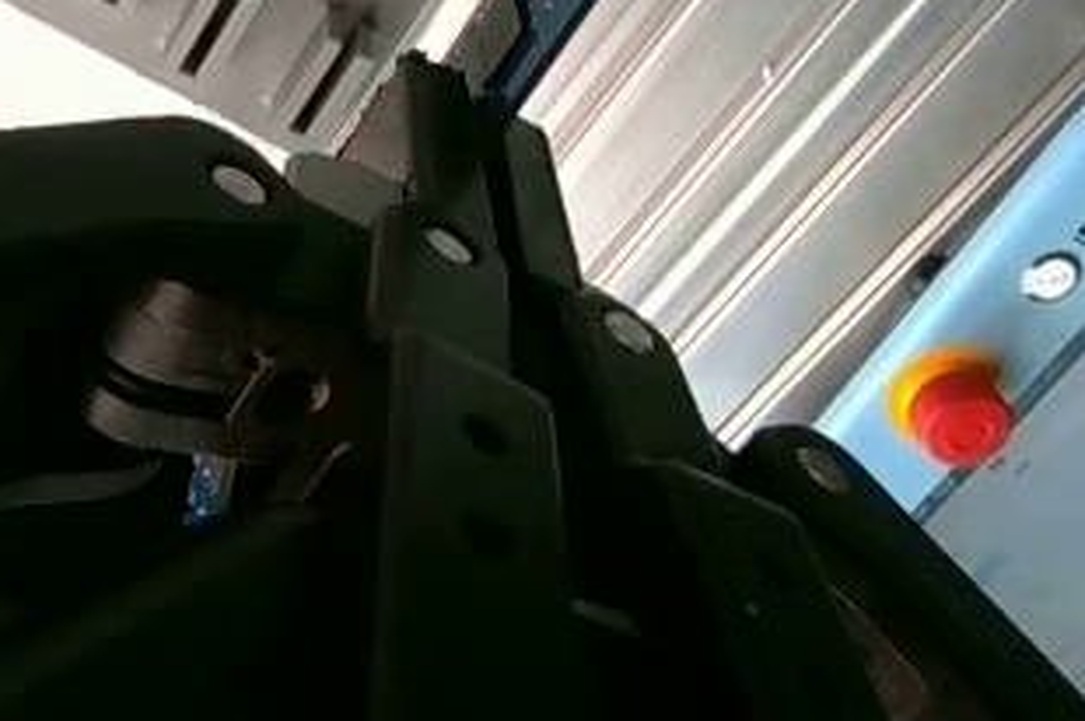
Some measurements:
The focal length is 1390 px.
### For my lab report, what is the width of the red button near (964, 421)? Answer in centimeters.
2.6 cm

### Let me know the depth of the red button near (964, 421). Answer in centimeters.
42.0 cm

